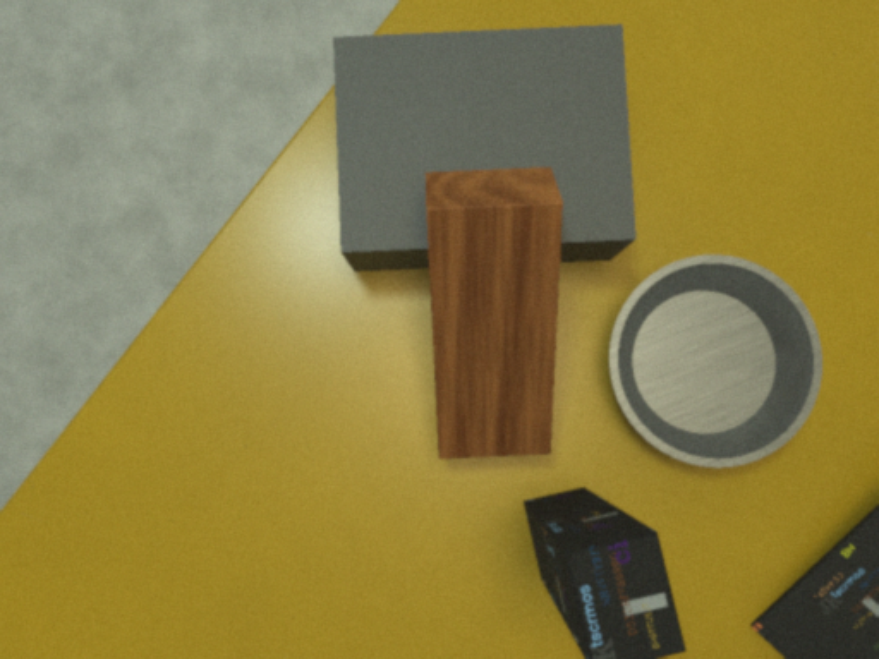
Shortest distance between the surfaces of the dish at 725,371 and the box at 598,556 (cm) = 3
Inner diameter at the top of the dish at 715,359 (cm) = 8
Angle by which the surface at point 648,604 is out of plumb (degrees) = 90
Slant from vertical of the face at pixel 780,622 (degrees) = 77
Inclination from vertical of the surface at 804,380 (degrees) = 24
